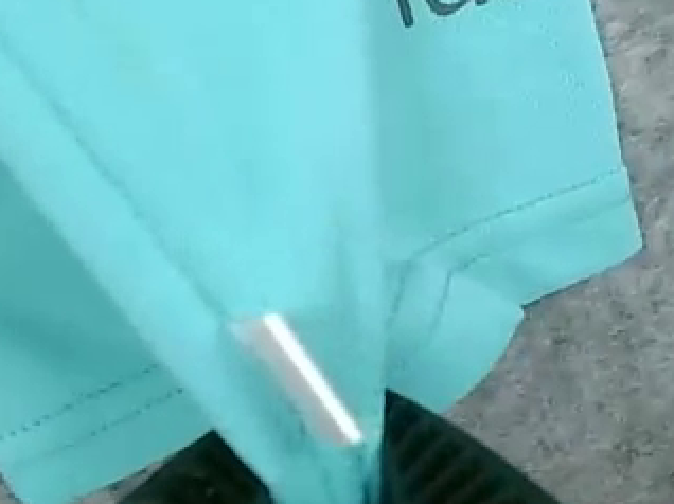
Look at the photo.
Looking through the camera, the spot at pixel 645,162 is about 8.4 inches away.
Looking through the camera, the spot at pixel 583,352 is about 8.9 inches away.
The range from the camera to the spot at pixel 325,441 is 4.8 inches.
